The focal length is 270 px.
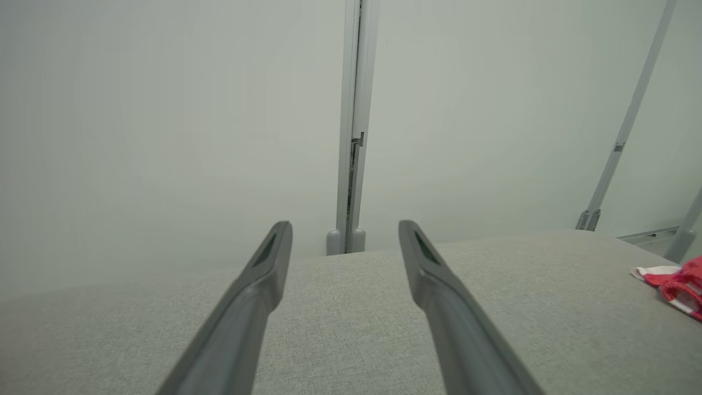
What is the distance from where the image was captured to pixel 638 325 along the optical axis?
0.288 m

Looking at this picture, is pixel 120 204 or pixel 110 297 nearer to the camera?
pixel 110 297

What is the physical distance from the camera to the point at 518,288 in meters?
0.341

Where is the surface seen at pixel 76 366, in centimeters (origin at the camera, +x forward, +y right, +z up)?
(21.1, -23.0, -14.5)

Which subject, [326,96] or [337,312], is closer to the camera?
[337,312]

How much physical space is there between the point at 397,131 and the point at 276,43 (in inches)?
13.36

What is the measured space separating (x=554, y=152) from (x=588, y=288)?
66.4 cm

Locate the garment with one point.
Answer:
(677, 282)

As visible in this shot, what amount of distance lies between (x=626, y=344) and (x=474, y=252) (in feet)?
0.666

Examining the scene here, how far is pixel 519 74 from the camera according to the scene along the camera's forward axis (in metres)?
0.723

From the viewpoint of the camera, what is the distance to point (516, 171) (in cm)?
84.1

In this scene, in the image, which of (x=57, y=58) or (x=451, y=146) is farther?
(x=451, y=146)

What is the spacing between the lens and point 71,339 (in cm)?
23.7

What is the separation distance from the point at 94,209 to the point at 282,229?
0.673 meters

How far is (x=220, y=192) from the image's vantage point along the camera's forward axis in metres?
0.608

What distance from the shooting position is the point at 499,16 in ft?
2.129

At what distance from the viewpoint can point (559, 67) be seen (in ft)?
2.451

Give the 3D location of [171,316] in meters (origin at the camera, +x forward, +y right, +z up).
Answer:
(0.272, -0.184, -0.127)
